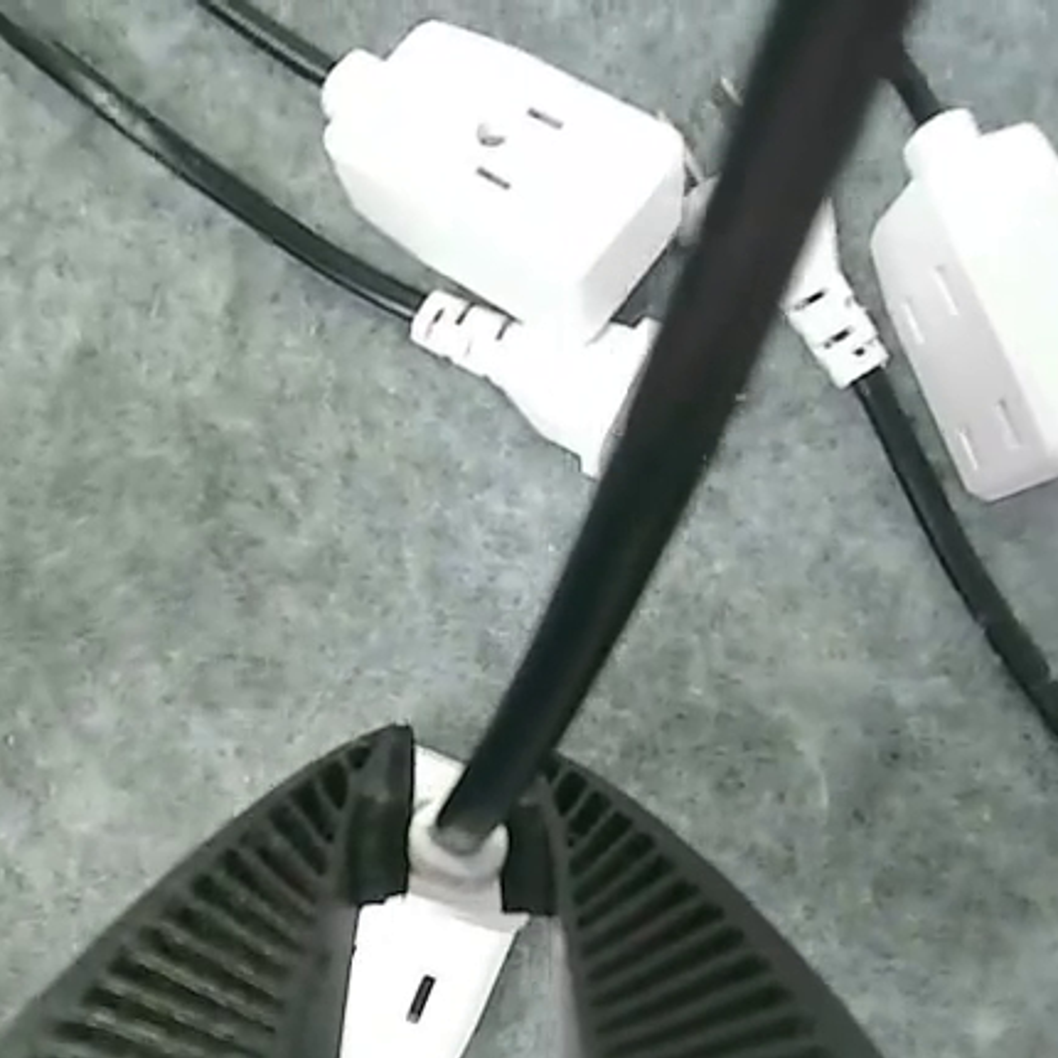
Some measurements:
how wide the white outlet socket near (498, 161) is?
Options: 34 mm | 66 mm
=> 34 mm
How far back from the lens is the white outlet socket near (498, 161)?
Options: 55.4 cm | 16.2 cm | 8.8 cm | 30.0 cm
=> 16.2 cm
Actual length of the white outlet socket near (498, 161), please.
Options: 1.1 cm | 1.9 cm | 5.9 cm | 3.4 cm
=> 5.9 cm
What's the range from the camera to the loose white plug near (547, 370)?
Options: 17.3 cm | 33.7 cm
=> 17.3 cm
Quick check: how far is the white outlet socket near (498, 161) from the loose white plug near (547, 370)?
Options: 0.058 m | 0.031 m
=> 0.031 m
